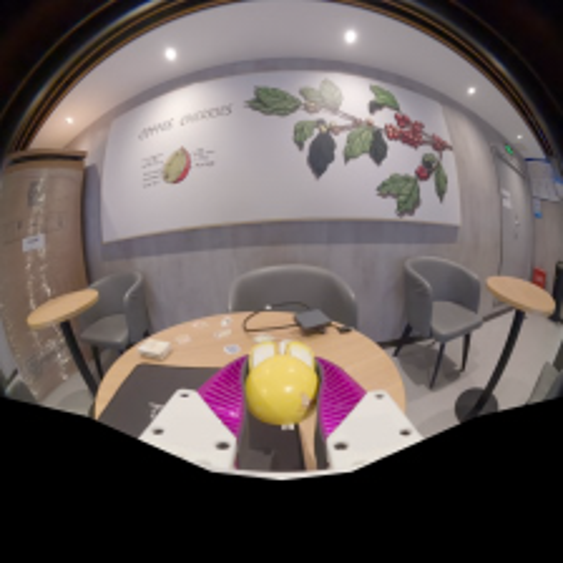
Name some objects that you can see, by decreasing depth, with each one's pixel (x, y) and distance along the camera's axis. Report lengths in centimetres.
gray chair: [443, 295]; 136.7 cm
gray chair: [116, 320]; 132.2 cm
gray chair: [315, 287]; 121.3 cm
botanical wall poster: [292, 144]; 119.1 cm
stack of cards: [152, 348]; 38.2 cm
black mat: [147, 388]; 27.9 cm

